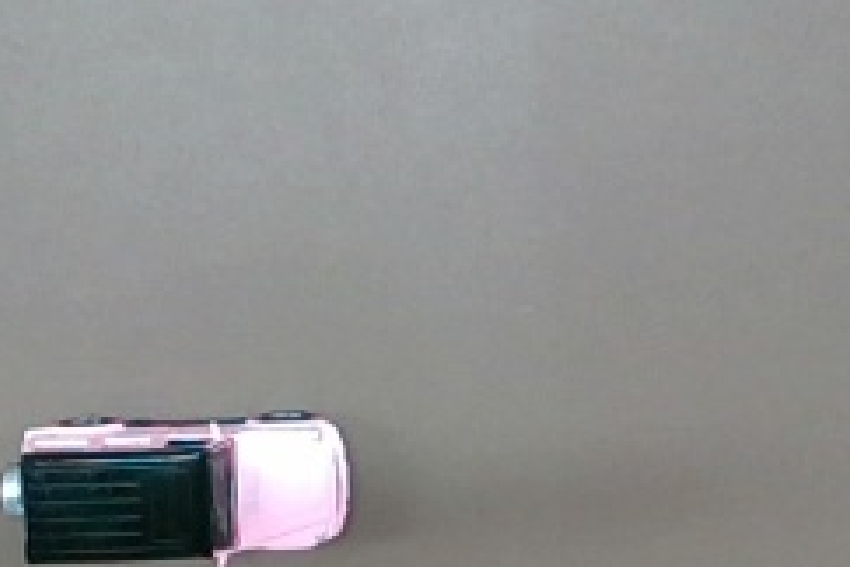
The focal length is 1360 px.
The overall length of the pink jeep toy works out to 13 centimeters.
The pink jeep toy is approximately 5 centimeters in width.
